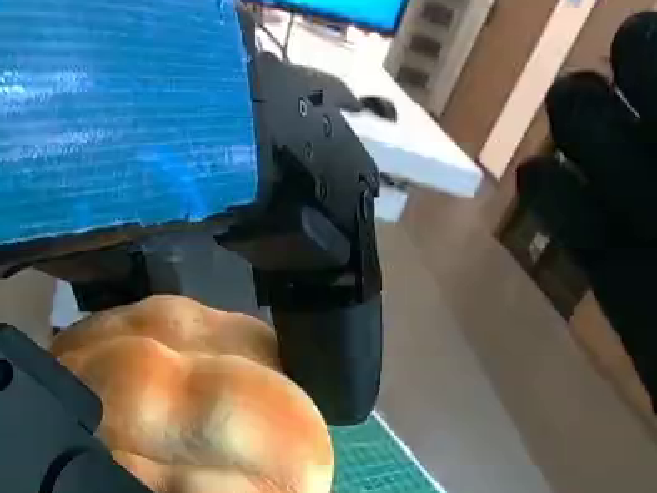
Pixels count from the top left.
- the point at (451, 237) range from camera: 3349 mm
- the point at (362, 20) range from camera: 1294 mm
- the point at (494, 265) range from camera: 3207 mm
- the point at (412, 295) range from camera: 2539 mm
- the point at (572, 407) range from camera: 2227 mm
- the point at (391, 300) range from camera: 2434 mm
